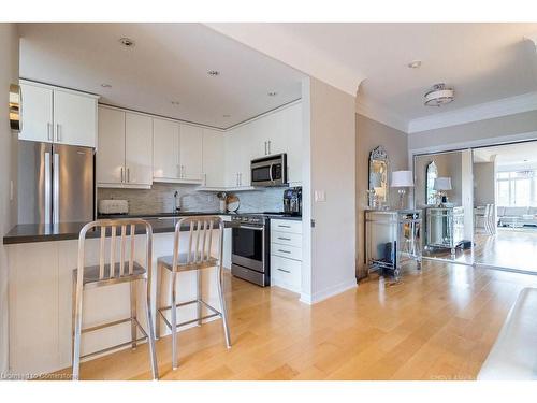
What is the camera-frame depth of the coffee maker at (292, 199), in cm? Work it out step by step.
Edge pixels: (292, 187), (292, 216)
Actual size across the line of sight ~ 39.7 cm
Apparent size = 216 - 187 = 29 px
Focal length ~ 260 px
Distance = focal length * actual size / apparent size = 260 * 39.7 / 29 = 355.9 cm
